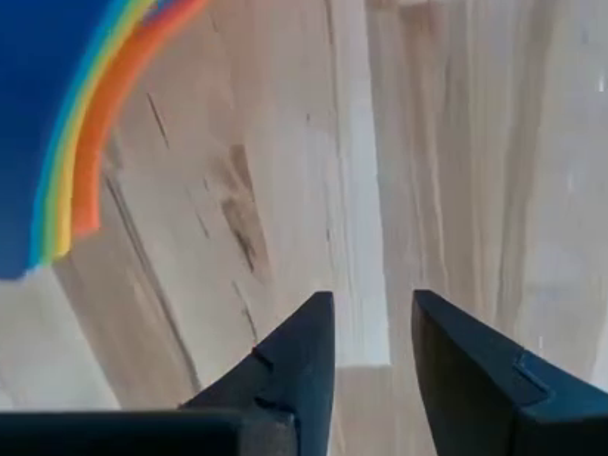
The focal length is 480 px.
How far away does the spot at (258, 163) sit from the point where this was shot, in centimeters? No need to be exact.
Approx. 17 centimeters.
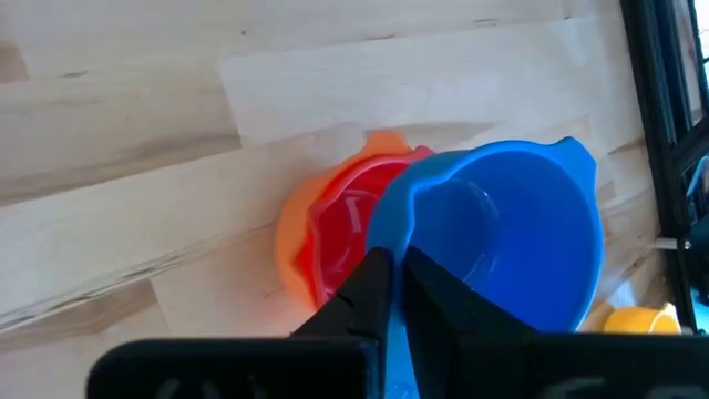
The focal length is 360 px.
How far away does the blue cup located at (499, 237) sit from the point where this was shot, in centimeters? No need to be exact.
Approx. 15 centimeters.
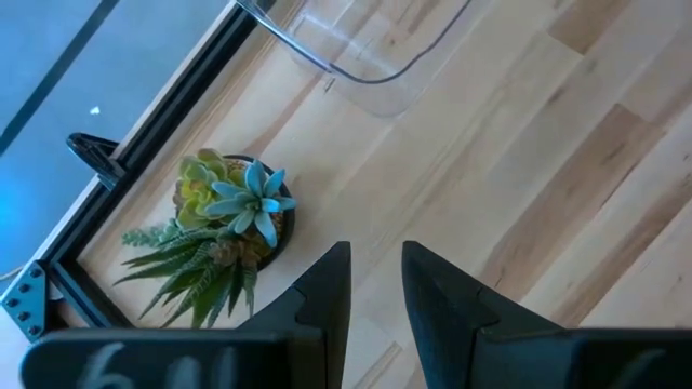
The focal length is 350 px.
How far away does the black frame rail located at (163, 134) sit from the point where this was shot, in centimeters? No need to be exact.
Approx. 37 centimeters.
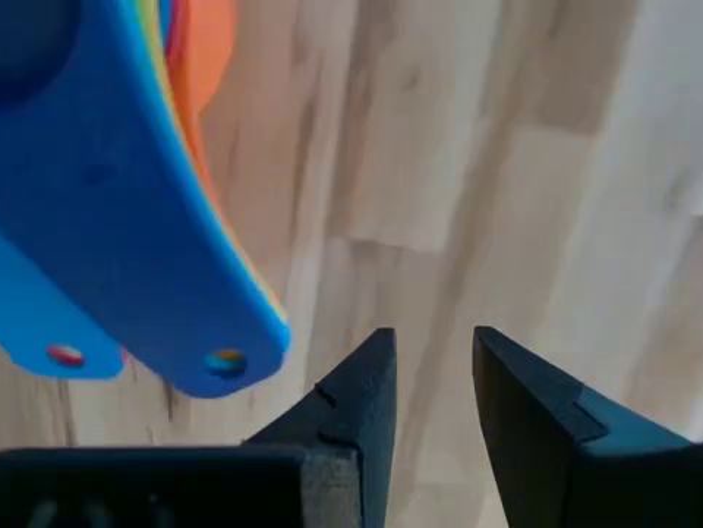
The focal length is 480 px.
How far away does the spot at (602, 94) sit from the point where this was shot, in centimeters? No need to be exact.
Approx. 15 centimeters.
